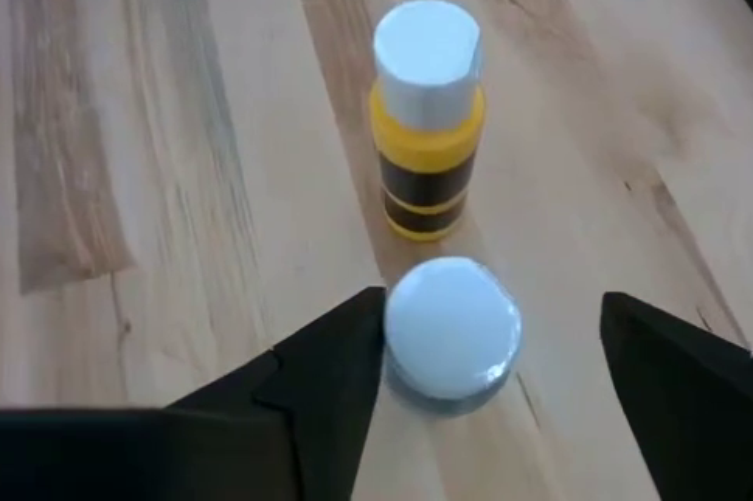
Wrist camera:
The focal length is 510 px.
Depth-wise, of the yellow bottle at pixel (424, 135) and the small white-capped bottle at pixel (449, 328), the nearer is the small white-capped bottle.
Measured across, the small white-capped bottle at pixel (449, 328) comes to 2.6 centimetres.
